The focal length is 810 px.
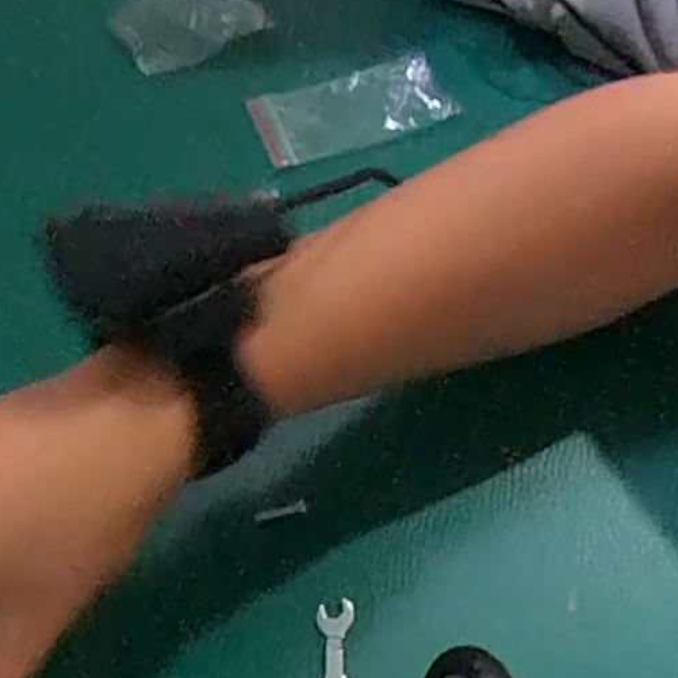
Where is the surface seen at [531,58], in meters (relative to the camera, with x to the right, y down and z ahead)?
(0.125, -0.182, 0.521)

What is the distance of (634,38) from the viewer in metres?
0.48

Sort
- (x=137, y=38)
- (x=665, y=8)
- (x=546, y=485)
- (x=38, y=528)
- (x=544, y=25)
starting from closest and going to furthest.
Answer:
(x=38, y=528) → (x=546, y=485) → (x=665, y=8) → (x=544, y=25) → (x=137, y=38)

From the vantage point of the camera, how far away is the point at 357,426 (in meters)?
0.33

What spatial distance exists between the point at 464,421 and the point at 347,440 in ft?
0.16

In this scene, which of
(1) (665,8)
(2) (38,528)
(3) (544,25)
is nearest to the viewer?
(2) (38,528)

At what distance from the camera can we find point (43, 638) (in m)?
0.24

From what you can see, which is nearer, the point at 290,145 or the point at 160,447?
the point at 160,447

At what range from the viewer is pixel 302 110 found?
518 millimetres

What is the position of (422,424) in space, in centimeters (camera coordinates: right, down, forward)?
(3.5, 3.5, 33.1)

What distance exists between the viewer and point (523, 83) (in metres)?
0.52

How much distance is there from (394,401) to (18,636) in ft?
0.53

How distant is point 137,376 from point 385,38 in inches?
15.39

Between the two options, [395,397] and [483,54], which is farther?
[483,54]

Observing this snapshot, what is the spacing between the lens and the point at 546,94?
1.686ft

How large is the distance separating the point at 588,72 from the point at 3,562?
438 mm

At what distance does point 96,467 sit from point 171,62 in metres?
0.39

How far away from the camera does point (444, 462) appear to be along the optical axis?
32.9cm

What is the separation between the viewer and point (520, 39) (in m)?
0.52

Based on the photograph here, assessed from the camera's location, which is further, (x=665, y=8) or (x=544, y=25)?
(x=544, y=25)

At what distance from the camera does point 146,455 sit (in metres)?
0.24

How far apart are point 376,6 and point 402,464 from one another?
39.3 cm

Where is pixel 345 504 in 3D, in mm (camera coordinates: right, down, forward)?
(3, 68, 330)
